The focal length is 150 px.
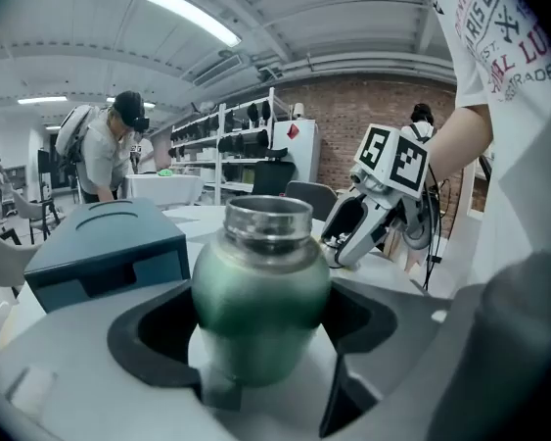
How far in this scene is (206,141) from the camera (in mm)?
2392

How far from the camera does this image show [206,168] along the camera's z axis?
8.611ft

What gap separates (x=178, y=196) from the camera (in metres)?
1.108

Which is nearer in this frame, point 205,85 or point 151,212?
point 151,212

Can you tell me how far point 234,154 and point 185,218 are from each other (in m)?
2.274

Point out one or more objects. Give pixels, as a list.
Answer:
- travel cup (259, 293)
- standing person (112, 151)

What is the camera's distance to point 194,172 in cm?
270.9

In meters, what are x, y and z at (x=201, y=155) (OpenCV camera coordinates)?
(-1.420, -1.252, 2.444)

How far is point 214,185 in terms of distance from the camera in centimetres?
246.0

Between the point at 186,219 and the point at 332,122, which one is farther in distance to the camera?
the point at 332,122

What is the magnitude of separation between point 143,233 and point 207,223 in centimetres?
22.5

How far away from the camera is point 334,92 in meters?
1.775

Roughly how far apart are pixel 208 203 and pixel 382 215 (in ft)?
9.655

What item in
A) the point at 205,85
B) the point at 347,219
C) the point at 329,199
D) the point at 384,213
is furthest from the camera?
the point at 205,85

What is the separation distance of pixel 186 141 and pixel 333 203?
3504 millimetres

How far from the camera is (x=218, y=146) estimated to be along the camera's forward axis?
7.119 feet

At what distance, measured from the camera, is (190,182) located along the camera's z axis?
117.1cm

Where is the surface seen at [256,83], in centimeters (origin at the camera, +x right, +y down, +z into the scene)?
(-29.6, -264.5, 216.1)
